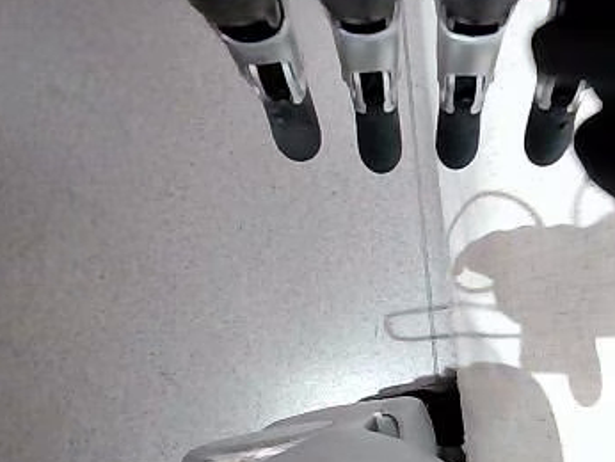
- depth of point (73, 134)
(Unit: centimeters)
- 86.4 centimeters
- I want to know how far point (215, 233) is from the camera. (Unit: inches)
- 30.8 inches
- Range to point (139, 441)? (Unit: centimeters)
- 71.5 centimeters
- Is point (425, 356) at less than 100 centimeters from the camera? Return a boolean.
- True
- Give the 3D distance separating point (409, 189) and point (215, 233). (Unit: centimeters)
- 26.9 centimeters
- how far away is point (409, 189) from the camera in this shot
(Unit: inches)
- 29.7 inches
